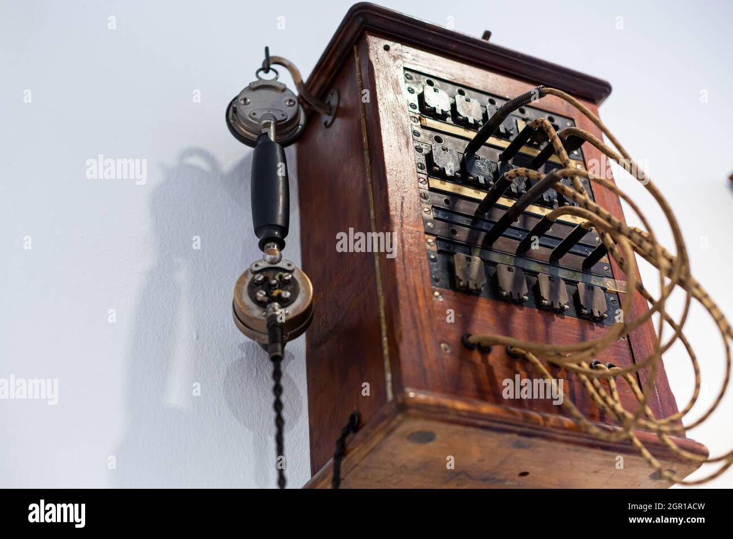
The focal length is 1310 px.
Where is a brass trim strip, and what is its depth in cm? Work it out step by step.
Pixel: (374, 229)
Opposite edges: (354, 44), (389, 400)
Size in the image = sqrt((389 - 354)^2 + (400 - 44)^2) = 358 px
Real size: about 28.2 cm
Distance = focal length * real size / size in the image = 1310 * 28.2 / 358 = 103.2 cm
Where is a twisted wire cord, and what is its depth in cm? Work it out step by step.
Pixel: (279, 420)
Opposite edges: (276, 357), (281, 487)
Size in the image = sqrt((281 - 276)^2 + (487 - 357)^2) = 130 px
Real size: about 10.2 cm
Distance = focal length * real size / size in the image = 1310 * 10.2 / 130 = 102.8 cm
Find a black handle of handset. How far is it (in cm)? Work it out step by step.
Pixel: (270, 192)
Opposite edges: (265, 133), (280, 249)
Size in the image = sqrt((280 - 265)^2 + (249 - 133)^2) = 117 px
Real size: about 10.2 cm
Distance = focal length * real size / size in the image = 1310 * 10.2 / 117 = 114.2 cm
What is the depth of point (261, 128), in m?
1.229
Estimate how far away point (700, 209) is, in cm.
148.2
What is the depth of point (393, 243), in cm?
106.2
